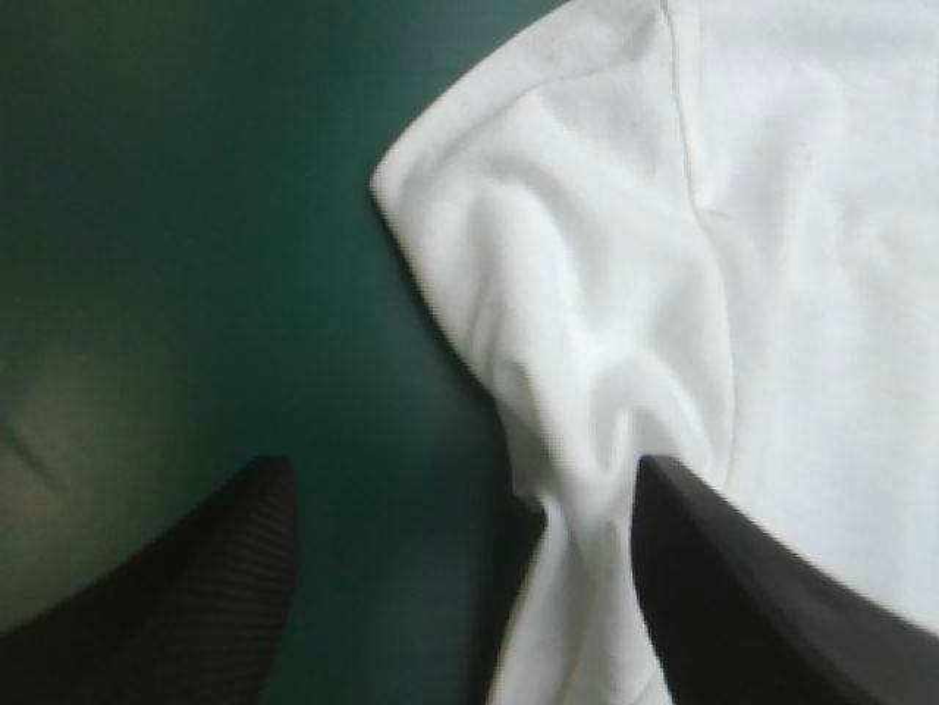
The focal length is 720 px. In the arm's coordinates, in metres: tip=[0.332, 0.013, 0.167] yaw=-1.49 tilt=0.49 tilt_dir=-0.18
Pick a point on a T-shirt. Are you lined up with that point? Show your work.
T-shirt: at (663, 216)
Where the gripper would land: (432, 464)
Gap right in the picture ≈ 0.063 m
Gap up in the picture ≈ 0.065 m
Picture right, in the arm's axes = (cos(yaw), sin(yaw)) = (cos(-1.49), sin(-1.49)) = (0.081, -0.997)
Picture up, in the arm's axes = (-sin(yaw), cos(yaw)) = (0.997, 0.081)
Move = gap right · picture right + gap up · picture up = 0.063 · (0.081, -0.997) + 0.065 · (0.997, 0.081) = (0.070, -0.058) m
Goal = tip + move = (0.332, 0.013) + (0.070, -0.058) = (0.402, -0.045) m
Distance to move = √(0.070² + (-0.058)²) = 0.091 m
Lined up (within 0.02 m)? 0.091 ≥ 0.02, so no
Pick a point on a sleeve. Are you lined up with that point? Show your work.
Sleeve: at (536, 201)
Where the gripper would land: (432, 464)
Gap right in the picture ≈ 0.028 m
Gap up in the picture ≈ 0.068 m
Picture right, in the arm's axes = (cos(yaw), sin(yaw)) = (cos(-1.49), sin(-1.49)) = (0.081, -0.997)
Picture up, in the arm's axes = (-sin(yaw), cos(yaw)) = (0.997, 0.081)
Move = gap right · picture right + gap up · picture up = 0.028 · (0.081, -0.997) + 0.068 · (0.997, 0.081) = (0.070, -0.022) m
Goal = tip + move = (0.332, 0.013) + (0.070, -0.022) = (0.402, -0.009) m
Distance to move = √(0.070² + (-0.022)²) = 0.073 m
Lined up (within 0.02 m)? 0.073 ≥ 0.02, so no
